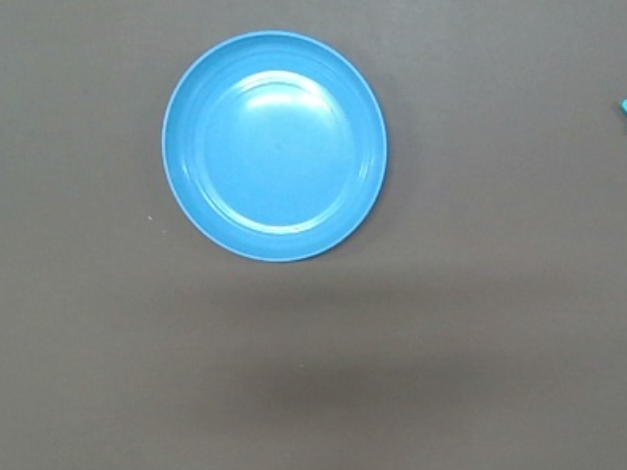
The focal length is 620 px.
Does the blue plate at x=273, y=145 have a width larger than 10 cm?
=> Yes.
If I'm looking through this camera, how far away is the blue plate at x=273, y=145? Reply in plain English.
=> The blue plate at x=273, y=145 sits 55.9 cm from the camera.
